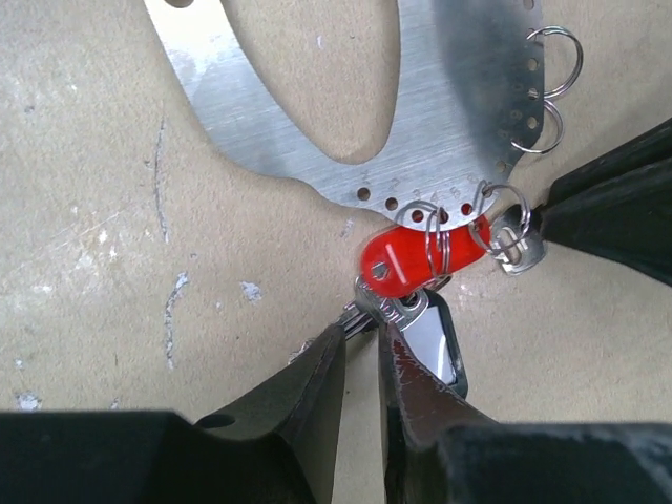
Tell me which of the red-headed key seen at (406,259) and the surface at (612,204) is more distant from the lens. the red-headed key seen at (406,259)
How far is the surface at (386,231) from me, looking through this camera? Write numbers in words. fifteen centimetres
From the viewpoint of this shot, is the surface at (605,53) under 30 centimetres away? Yes or no? yes
What's the depth of the black tag seen at (440,341) in this frame? Write numbers in words. sixteen centimetres
Kindly provide the distance between the black tag seen at (440,341) and the red-headed key seen at (406,259). Write numbers in words. three centimetres
the depth at the surface at (308,161)? Write numbers in words. fourteen centimetres
depth check: the surface at (413,362) vs the surface at (5,28), which is farther the surface at (5,28)
The surface at (103,265) is less than 6 centimetres from camera, true? Yes or no? no
